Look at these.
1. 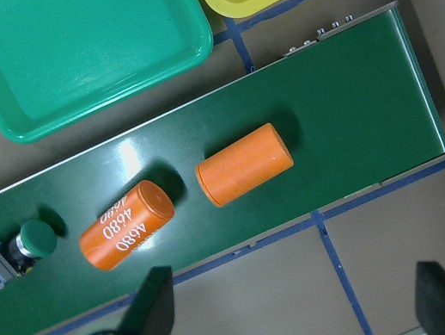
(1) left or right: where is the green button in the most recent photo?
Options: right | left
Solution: left
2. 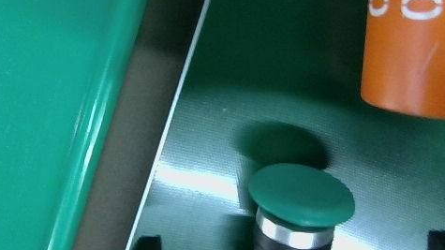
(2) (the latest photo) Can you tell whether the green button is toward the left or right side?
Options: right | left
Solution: right
